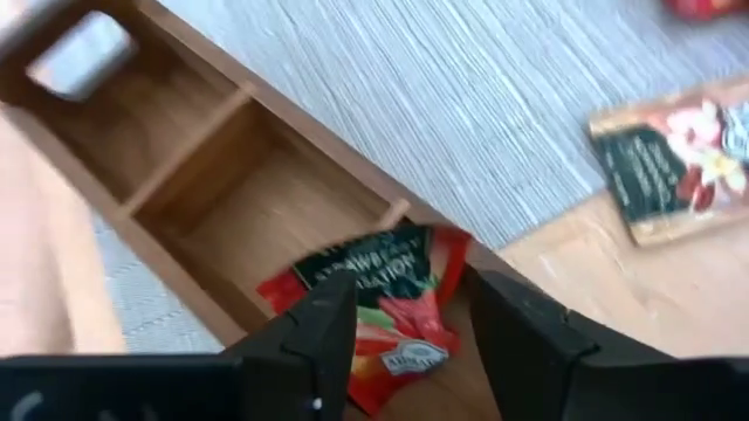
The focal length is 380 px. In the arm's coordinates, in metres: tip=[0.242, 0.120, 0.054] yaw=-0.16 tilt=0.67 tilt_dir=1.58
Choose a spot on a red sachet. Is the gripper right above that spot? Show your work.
Red sachet: at (375, 305)
Going straight down, the gripper lands at: (413, 279)
Gap right in the image ~ -0.012 m
Gap up in the image ~ -0.007 m
Image right, in the arm's axes = (cos(yaw), sin(yaw)) = (cos(-0.16), sin(-0.16)) = (0.987, -0.159)
Image up, in the arm's axes = (-sin(yaw), cos(yaw)) = (0.159, 0.987)
Move = gap right * image right + gap up * image up = -0.012 * (0.987, -0.159) + (-0.007) * (0.159, 0.987) = (-0.013, -0.005) m
Target = tip + move = (0.242, 0.120) + (-0.013, -0.005) = (0.229, 0.115) m
Length of the move = sqrt((-0.013)**2 + (-0.005)**2) = 0.014 m
Lined up (within 0.02 m)? 0.014 < 0.02, so yes
